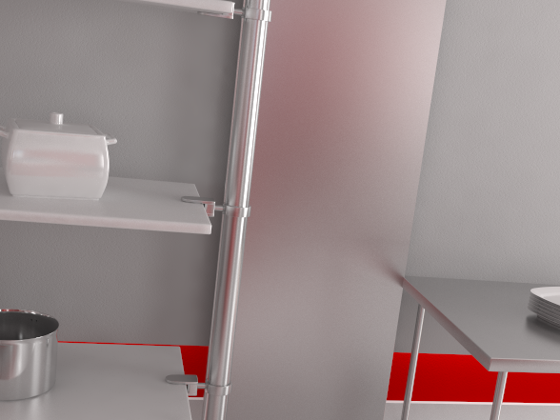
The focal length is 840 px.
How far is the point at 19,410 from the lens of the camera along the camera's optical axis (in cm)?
209

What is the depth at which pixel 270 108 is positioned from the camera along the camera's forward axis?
8.17 feet

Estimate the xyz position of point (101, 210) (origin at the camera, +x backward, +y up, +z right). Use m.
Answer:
(-2.03, 0.00, -0.42)

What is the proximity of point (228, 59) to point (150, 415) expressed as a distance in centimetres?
104

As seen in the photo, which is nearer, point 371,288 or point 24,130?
point 24,130

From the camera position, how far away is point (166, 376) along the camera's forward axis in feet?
7.75

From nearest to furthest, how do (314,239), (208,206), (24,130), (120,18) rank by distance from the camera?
(24,130)
(208,206)
(120,18)
(314,239)

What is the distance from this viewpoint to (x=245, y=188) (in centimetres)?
225

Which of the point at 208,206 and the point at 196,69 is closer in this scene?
the point at 208,206

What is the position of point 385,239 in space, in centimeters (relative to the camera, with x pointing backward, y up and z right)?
(-264, -9, 33)

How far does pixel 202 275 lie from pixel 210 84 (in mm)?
584

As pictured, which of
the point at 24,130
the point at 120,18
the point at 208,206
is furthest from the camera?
the point at 120,18

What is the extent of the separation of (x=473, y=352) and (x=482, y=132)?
0.86 metres

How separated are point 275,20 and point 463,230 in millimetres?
918

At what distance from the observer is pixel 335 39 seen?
2480 millimetres

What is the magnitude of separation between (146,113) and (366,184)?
2.25ft

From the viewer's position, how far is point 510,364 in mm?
2023

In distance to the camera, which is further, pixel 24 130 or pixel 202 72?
pixel 202 72

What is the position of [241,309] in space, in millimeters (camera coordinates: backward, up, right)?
(-2607, -305, -117)

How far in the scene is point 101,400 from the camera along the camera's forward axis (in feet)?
7.19

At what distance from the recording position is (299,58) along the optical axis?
8.12 ft

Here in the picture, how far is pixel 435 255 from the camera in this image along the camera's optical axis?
9.04 feet

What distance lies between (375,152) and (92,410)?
111 cm
